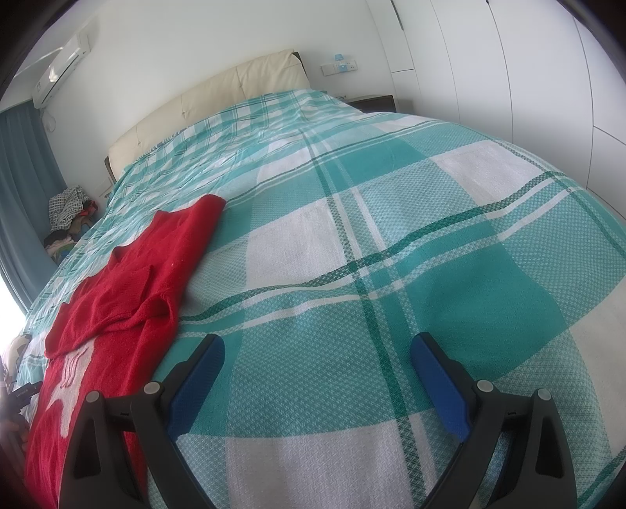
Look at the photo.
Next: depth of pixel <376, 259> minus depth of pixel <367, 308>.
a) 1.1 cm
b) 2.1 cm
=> b
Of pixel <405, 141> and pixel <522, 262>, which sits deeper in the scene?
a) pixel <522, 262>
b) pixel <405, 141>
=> b
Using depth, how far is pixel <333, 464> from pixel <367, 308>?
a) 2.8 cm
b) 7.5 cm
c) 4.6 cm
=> b
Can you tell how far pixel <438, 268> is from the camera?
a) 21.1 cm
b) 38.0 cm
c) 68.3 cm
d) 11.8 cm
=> d
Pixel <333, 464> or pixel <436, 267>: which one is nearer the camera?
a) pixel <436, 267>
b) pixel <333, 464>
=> b
